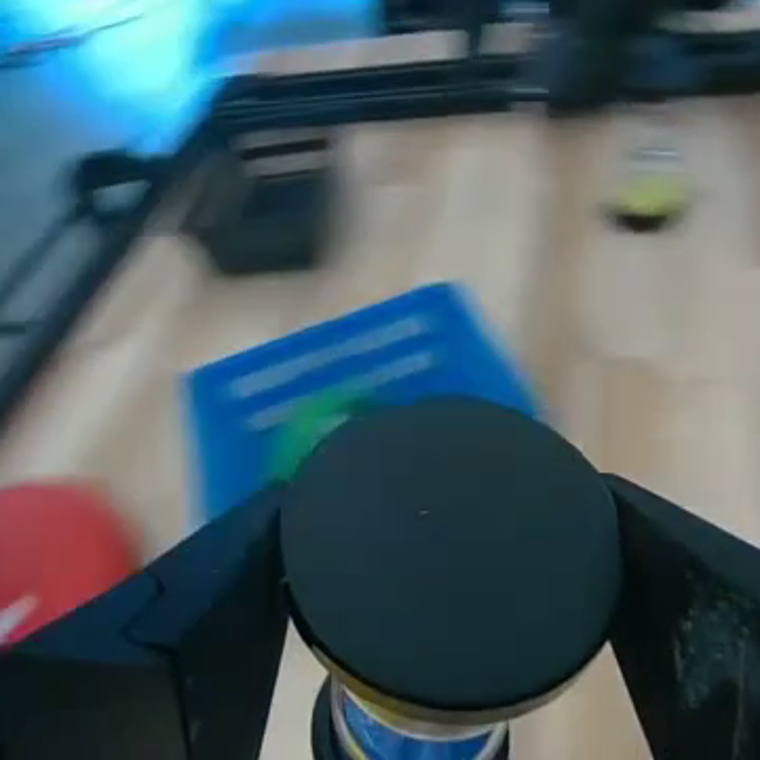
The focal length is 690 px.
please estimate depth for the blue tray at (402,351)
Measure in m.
0.38 meters, roughly.
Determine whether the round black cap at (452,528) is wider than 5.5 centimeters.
no
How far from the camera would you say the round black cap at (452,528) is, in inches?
Somewhere near 3 inches.
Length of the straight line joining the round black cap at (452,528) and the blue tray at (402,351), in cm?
Best guess: 29 centimeters.
